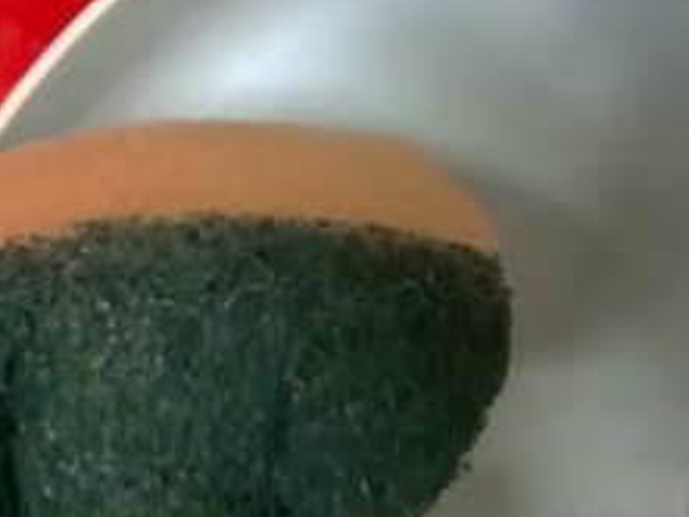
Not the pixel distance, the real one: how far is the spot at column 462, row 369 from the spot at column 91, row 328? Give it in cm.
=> 2.8
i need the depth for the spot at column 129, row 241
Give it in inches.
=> 2.8
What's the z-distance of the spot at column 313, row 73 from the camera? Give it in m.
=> 0.125
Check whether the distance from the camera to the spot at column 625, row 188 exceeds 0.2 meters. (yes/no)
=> no
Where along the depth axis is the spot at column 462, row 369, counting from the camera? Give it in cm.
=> 7.7
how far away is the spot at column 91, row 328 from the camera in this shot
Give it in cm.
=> 7.0
